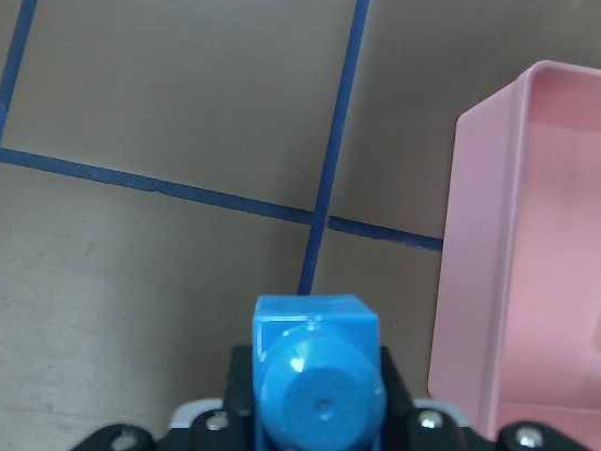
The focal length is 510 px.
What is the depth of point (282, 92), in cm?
38.4
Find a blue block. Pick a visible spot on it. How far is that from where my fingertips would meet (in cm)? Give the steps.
Where the fingertips would meet: pixel (317, 372), depth ≈ 16.0 cm
Blue block: pixel (316, 380), depth ≈ 12.0 cm
Forward = object depth − fingertip depth = 12.0 − 16.0 = -4.0 cm
Right of the fingertips ≈ -0.3 cm
Down from the fingertips ≈ -1.3 cm
Distance = √(forward² + right² + down²) = √((-4.0)² + (-0.3)² + (-1.3)²) = 4.2 cm
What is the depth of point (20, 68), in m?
0.361
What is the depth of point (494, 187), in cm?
31.6
